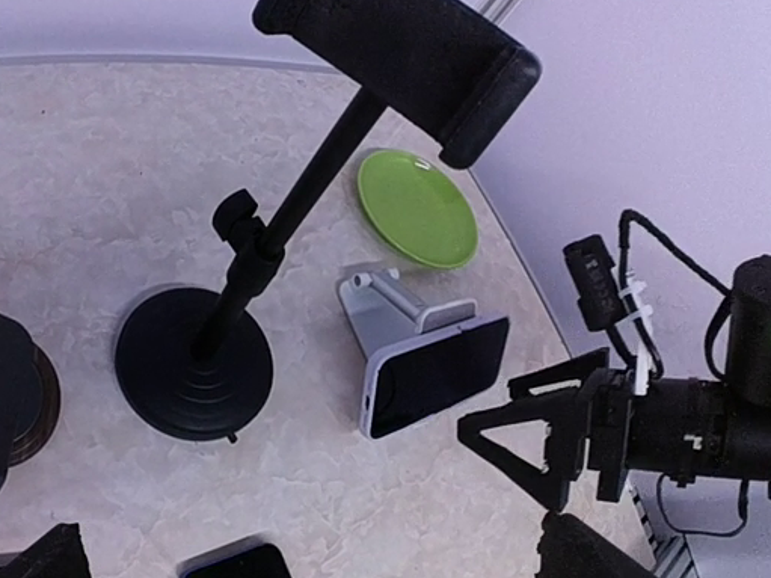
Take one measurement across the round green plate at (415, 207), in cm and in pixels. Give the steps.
Real size ≈ 15.2 cm
Opposite edges: (366, 158), (469, 260)
Size in the image = sqrt((469 - 366)^2 + (260 - 158)^2) = 145 px
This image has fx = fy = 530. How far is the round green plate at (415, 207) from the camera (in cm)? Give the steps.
Distance from the camera = focal length * real size / size in the image = 530 * 15.2 / 145 = 55.6 cm
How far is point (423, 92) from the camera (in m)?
0.133
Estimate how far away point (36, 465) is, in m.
0.290
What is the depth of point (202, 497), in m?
0.327
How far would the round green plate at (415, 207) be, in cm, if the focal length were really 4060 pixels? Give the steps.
Distance from the camera = focal length * real size / size in the image = 4060 * 15.2 / 145 = 425.6 cm
